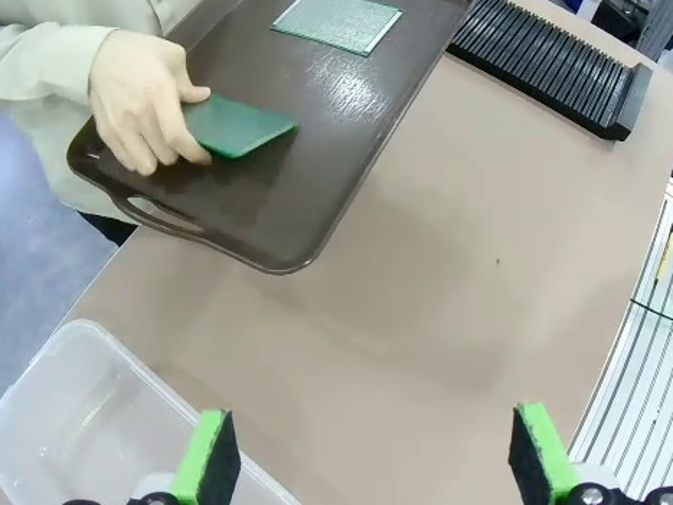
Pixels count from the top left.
**How far does the camera sit from the tray @ [345, 107]? Answer in a sentence.**
The depth is 442mm.

**Tell me the distance from the viewpoint to the tub @ [98, 424]. Tell me briefly.**
Close to 537mm.

**Please report the distance between the lens and the surface at [356, 93]. Tell me briefly.**
About 449mm from the camera.

**For this image, determine the depth of the surface at [492, 241]. Tell me briefly.**
648mm or so.

**Estimate how far from the lens the surface at [412, 111] is. Answer in a sentence.**
I'd say 732mm.

